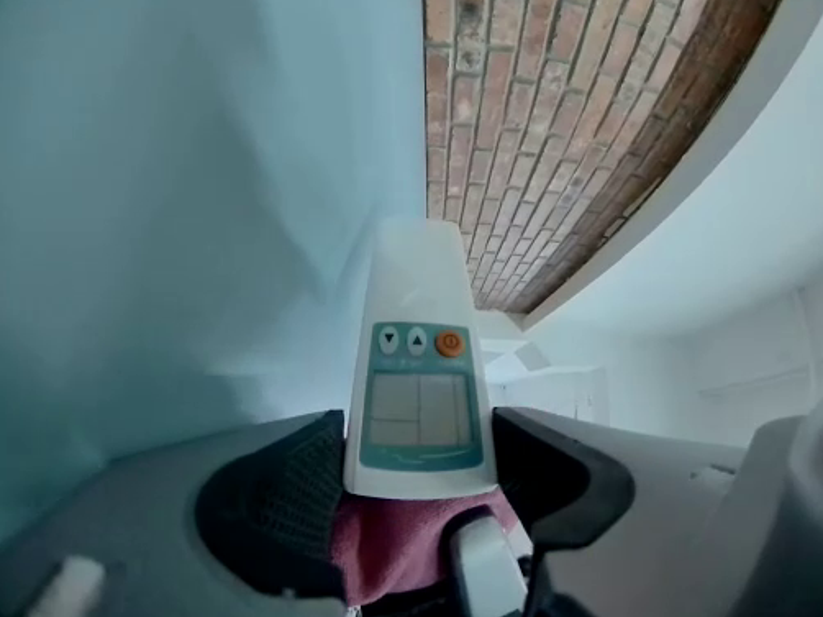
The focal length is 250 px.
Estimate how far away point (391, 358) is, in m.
0.10
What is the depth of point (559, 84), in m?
0.38
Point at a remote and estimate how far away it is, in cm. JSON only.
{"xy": [417, 371], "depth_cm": 9.4}
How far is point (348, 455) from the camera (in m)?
0.08
